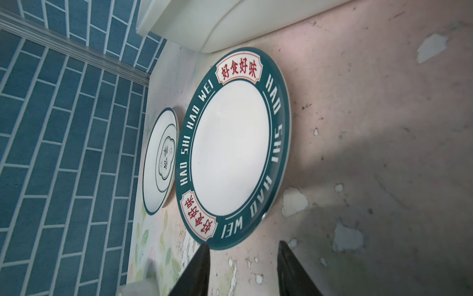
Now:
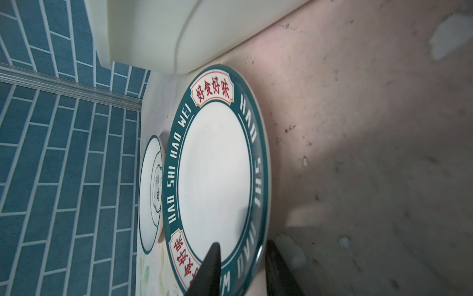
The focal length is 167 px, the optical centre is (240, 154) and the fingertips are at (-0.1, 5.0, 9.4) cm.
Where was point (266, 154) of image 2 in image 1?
[288, 121]
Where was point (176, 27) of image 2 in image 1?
[224, 9]
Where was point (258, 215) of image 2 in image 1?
[275, 169]
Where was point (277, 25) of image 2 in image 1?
[305, 21]
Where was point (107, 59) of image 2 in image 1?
[148, 28]
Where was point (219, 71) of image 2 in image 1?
[249, 53]
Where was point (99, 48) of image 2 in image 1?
[147, 17]
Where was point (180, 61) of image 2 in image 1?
[212, 39]
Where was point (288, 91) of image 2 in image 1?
[308, 76]
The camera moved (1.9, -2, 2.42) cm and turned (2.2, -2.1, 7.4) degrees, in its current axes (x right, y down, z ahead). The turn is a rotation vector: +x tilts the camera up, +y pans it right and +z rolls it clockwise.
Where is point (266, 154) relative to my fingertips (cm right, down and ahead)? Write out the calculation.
Same point in image 1: (288, 121)
Lens distortion: small
With the camera's turn undone = (288, 121) rotated by (-2.2, 2.1, -7.4) degrees = (290, 121)
Disparity in y = 121 - 154 = -33 px
Pixels from centre = 121 - 154 = -33 px
Depth = (focal length * move down - pixels from centre * move ahead) / disparity = (167 * (-2) - (-33) * 2.42) / (-33) = (-334 - (-79.86)) / (-33) = -254.14 / (-33) = 7.7 cm
Right of the camera = (x - centre x) * depth / focal length = (266 - 240) * 7.7 / 167 = 1.2 cm
Down from the camera = (y - centre y) * depth / focal length = (154 - 154) * 7.7 / 167 = 0.0 cm
Offset = (right, down, depth) - fingertips = (1.2, 0.0, 7.7) - (-0.1, 5.0, 9.4) = (1.3, -5.0, -1.7) cm
Would closing now pinch that exact spot? no
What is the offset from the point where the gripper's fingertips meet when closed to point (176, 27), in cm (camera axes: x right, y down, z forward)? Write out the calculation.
Same point in image 1: (224, 9)
Lens distortion: small
With the camera's turn undone = (224, 9) rotated by (-2.2, 2.1, -7.4) degrees = (213, 23)
Disparity in x = 213 - 176 = 37 px
Pixels from centre = 213 - 240 = -27 px
Depth = (focal length * move right - pixels from centre * move ahead) / disparity = (167 * 1.9 - (-27) * 2.42) / 37 = (317.3 - (-65.34)) / 37 = 382.64 / 37 = 10.3 cm
Right of the camera ≈ -3.9 cm
Down from the camera ≈ -7.4 cm
Offset = (right, down, depth) - fingertips = (-3.9, -7.4, 10.3) - (-0.1, 5.0, 9.4) = (-3.8, -12.4, 0.9) cm
Would closing now pinch that exact spot? no
